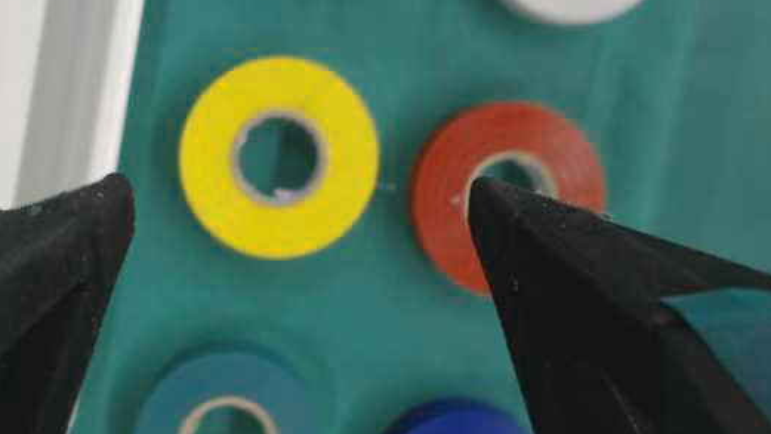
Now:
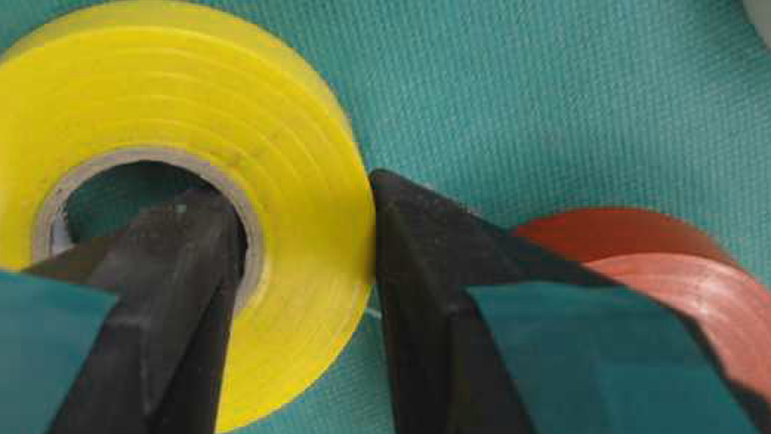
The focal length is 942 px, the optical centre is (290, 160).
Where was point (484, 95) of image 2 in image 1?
[400, 68]
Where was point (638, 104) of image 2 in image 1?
[470, 55]
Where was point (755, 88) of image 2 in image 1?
[520, 34]
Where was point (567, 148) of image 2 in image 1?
[446, 83]
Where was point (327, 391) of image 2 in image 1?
[374, 233]
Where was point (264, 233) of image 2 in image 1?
[315, 127]
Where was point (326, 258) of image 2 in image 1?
[344, 133]
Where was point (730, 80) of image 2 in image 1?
[507, 34]
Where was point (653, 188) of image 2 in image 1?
[493, 92]
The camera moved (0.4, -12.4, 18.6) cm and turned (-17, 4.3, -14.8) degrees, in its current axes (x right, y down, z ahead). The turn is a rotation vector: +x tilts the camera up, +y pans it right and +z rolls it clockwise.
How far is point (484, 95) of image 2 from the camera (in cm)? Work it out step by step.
Same point in image 1: (400, 68)
Lens distortion: small
Corrected for the turn = (400, 68) rotated by (17, -4.3, 14.8) degrees = (393, -202)
Shift in y = -202 - 95 = -297 px
Pixels from centre = -202 - 160 = -362 px
Depth = (focal length * move down - pixels from centre * move ahead) / shift = (942 * (-12.4) - (-362) * 18.6) / (-297) = (-11680.8 - (-6733.2)) / (-297) = -4947.6 / (-297) = 16.7 cm
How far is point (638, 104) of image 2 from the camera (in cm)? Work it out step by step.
Same point in image 1: (470, 55)
Lens distortion: small
Corrected for the turn = (470, 55) rotated by (17, -4.3, 14.8) degrees = (468, -195)
Shift in y = -195 - 104 = -299 px
Pixels from centre = -195 - 160 = -355 px
Depth = (focal length * move down - pixels from centre * move ahead) / shift = (942 * (-12.4) - (-355) * 18.6) / (-299) = (-11680.8 - (-6603)) / (-299) = -5077.8 / (-299) = 17.0 cm
